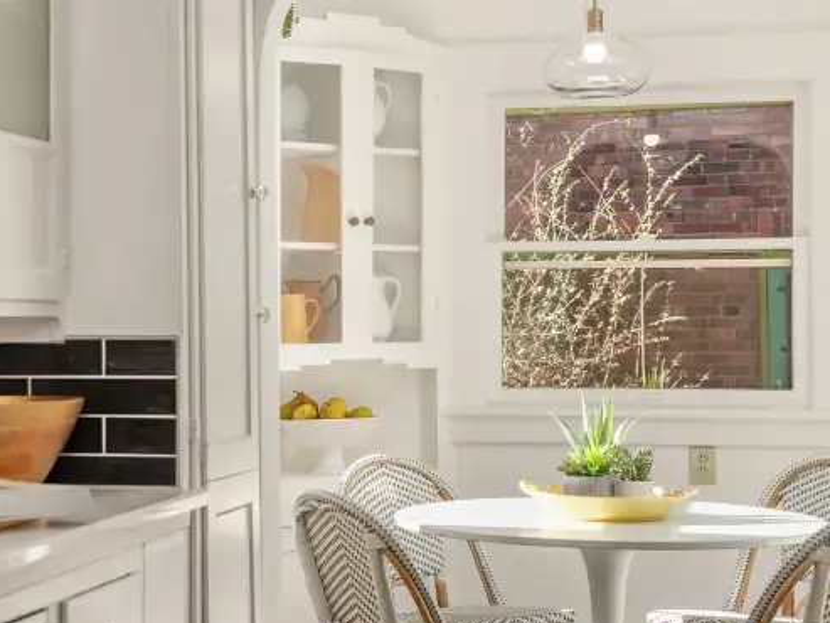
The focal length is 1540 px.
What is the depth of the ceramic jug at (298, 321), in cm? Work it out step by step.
Endpoints: (301, 293), (301, 343)
Physical span ~ 15.8 cm
Span in the image = 343 - 293 = 50 px
Distance from the camera = focal length * physical span / span in the image = 1540 * 15.8 / 50 = 486.6 cm
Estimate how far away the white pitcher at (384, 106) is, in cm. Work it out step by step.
Endpoints: (379, 80), (377, 139)
Physical span ~ 19.1 cm
Span in the image = sqrt((379 - 377)**2 + (139 - 80)**2) = 59 px
Distance from the camera = focal length * physical span / span in the image = 1540 * 19.1 / 59 = 498.5 cm
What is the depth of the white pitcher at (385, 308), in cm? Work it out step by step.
Endpoints: (386, 275), (386, 340)
Physical span ~ 21.1 cm
Span in the image = 340 - 275 = 65 px
Distance from the camera = focal length * physical span / span in the image = 1540 * 21.1 / 65 = 499.9 cm
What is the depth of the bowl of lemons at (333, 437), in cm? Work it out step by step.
Endpoints: (280, 418), (377, 418)
Physical span ~ 31.2 cm
Span in the image = 377 - 280 = 97 px
Distance from the camera = focal length * physical span / span in the image = 1540 * 31.2 / 97 = 495.3 cm
